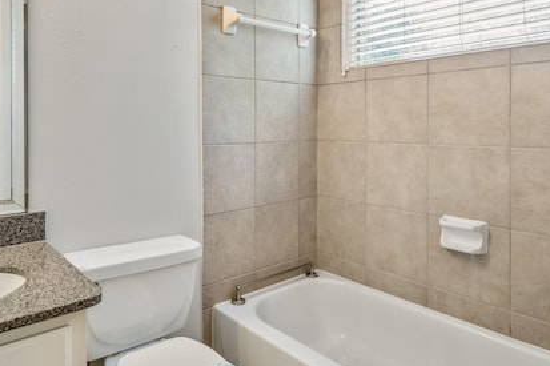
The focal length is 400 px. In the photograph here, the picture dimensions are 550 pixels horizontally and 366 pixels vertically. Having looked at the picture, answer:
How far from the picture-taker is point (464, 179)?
1855 millimetres

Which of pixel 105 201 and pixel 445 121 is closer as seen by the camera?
pixel 105 201

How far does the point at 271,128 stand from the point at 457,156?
87 cm

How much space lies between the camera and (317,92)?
2.35m

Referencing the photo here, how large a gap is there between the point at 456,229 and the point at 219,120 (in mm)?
1151

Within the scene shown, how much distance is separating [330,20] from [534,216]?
1369 mm

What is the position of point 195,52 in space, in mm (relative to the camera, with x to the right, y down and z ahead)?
(-362, -591, 1731)

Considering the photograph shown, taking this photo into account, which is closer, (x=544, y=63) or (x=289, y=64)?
(x=544, y=63)

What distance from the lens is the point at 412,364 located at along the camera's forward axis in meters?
1.99

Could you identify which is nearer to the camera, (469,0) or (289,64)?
(469,0)

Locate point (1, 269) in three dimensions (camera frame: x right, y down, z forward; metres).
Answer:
(-0.78, 0.25, 1.10)

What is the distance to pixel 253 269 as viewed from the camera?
6.93 feet

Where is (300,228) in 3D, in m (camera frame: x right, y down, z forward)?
(0.13, 0.25, 2.35)

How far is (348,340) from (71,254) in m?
1.47

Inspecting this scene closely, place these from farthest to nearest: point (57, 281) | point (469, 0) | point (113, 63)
point (469, 0), point (113, 63), point (57, 281)

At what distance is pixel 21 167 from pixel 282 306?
1398 millimetres

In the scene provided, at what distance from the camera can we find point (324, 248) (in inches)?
96.0

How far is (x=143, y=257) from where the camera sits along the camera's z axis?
143 centimetres

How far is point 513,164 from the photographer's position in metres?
1.72

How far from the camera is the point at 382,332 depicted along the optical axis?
2109 mm

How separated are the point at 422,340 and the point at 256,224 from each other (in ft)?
3.00

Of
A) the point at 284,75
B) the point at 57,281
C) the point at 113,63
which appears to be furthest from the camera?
the point at 284,75

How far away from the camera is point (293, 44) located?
84.9 inches
